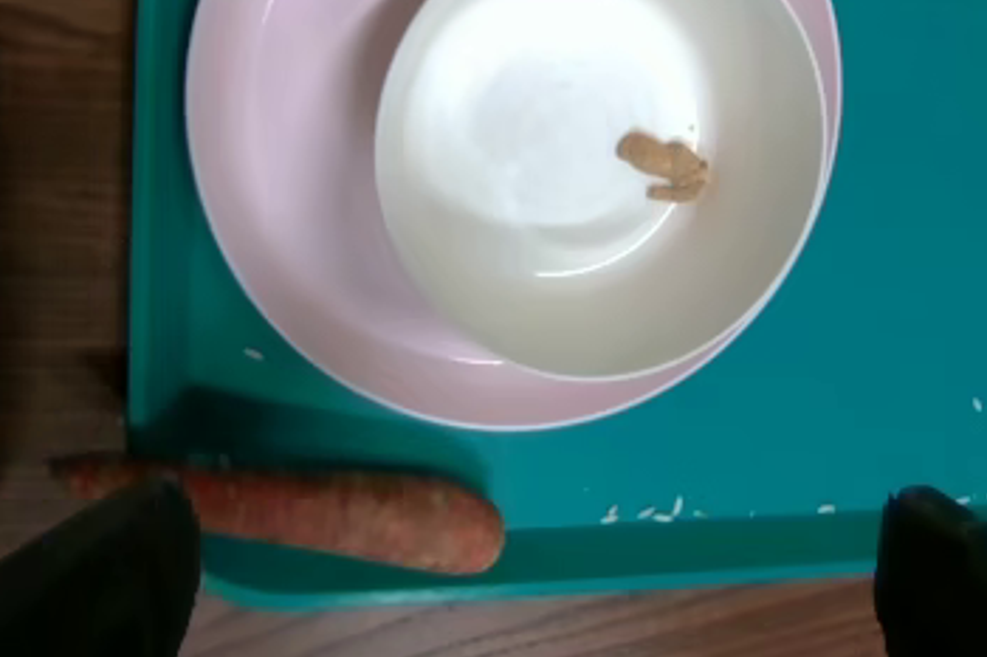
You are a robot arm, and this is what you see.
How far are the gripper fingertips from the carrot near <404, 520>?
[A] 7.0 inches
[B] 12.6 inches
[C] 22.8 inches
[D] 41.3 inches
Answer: [A] 7.0 inches
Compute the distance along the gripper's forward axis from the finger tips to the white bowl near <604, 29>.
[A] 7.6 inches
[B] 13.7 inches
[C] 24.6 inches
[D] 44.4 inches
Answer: [A] 7.6 inches
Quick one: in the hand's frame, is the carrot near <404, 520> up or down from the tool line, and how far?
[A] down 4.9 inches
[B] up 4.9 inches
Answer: [A] down 4.9 inches
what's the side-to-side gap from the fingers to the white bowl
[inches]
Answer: right 0.8 inches
